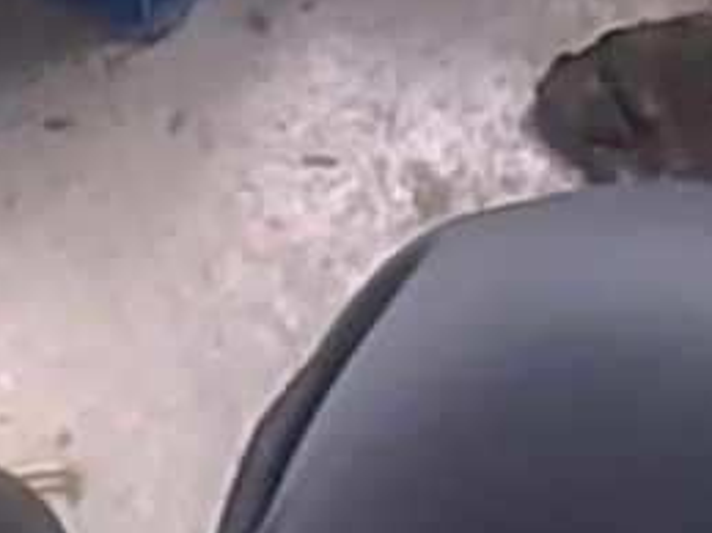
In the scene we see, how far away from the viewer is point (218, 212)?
92.2 centimetres

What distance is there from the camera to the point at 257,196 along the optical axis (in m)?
0.93

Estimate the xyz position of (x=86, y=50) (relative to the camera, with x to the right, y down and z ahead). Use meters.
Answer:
(-0.124, -0.100, 0.949)

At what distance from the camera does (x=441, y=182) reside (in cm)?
93.1

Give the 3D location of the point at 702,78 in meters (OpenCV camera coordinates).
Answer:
(0.153, -0.084, 0.931)

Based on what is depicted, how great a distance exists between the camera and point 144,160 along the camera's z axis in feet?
3.06

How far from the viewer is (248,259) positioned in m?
0.91

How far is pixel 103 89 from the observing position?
0.94 m

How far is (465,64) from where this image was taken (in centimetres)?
96.1

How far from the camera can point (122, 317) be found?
0.90 metres

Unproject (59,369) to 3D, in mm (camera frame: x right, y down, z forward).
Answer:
(-127, 44, 883)

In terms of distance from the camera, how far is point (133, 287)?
0.90 m

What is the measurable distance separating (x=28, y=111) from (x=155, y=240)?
0.09 metres
